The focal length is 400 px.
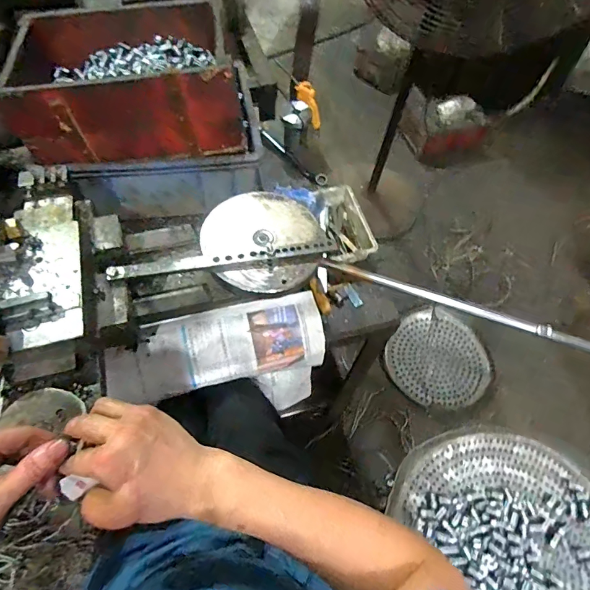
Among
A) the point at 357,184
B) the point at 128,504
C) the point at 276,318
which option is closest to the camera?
the point at 128,504

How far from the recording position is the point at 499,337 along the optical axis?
1454mm

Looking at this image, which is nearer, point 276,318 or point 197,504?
point 197,504

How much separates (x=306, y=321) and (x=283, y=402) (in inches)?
9.79

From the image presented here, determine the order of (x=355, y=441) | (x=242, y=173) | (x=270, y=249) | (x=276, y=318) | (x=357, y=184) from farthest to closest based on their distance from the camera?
(x=357, y=184) → (x=355, y=441) → (x=242, y=173) → (x=276, y=318) → (x=270, y=249)

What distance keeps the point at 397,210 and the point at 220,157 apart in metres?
1.195

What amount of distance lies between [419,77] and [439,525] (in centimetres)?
188.0

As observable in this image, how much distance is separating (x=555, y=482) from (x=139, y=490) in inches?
26.16

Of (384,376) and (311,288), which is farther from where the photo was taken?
(384,376)

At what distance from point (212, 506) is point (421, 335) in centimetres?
132.0

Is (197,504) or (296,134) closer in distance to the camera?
(197,504)

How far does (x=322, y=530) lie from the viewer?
12.61 inches

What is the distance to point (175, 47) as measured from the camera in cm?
73.8

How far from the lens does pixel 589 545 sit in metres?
0.614

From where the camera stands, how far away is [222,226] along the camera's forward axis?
633 millimetres

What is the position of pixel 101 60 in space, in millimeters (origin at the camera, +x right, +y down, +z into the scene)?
(-354, -428, 723)

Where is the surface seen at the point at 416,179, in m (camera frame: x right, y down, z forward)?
(0.527, -0.504, 1.731)

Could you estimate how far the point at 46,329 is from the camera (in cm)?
47.0

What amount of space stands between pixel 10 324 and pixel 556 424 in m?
1.544

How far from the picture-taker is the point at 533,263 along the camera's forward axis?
5.983ft

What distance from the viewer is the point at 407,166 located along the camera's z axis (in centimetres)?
172.3

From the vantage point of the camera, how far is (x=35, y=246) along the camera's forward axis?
20.33 inches

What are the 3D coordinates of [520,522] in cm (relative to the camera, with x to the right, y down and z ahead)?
(34.9, 35.1, 62.2)
